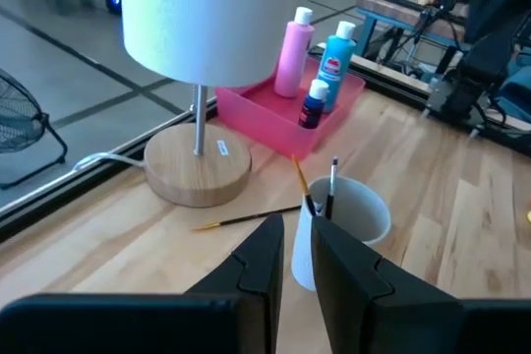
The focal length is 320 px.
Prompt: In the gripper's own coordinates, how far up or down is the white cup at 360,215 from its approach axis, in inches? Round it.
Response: The up/down offset of the white cup at 360,215 from the tool axis, in the gripper's own frame, is 4 inches down.

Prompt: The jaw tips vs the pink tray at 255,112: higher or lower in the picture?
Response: In the picture, the jaw tips appear lower than the pink tray at 255,112.

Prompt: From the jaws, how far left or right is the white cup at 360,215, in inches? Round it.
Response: The lateral offset of the white cup at 360,215 from the gripper fingertips is 3 inches to the right.

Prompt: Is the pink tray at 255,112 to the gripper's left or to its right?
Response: Aligning the TCP with the pink tray at 255,112 requires a shift to the left.

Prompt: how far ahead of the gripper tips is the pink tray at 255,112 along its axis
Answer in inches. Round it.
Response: Ignoring sideways offset, the pink tray at 255,112 is ahead of the fingertips along the tool axis by 16 inches.

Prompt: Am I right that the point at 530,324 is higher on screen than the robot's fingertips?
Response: No.

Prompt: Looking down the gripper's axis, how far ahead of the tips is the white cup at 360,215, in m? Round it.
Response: Counting only the direction the gripper points, the white cup at 360,215 is ahead of the jaw tips by 0.20 meters.

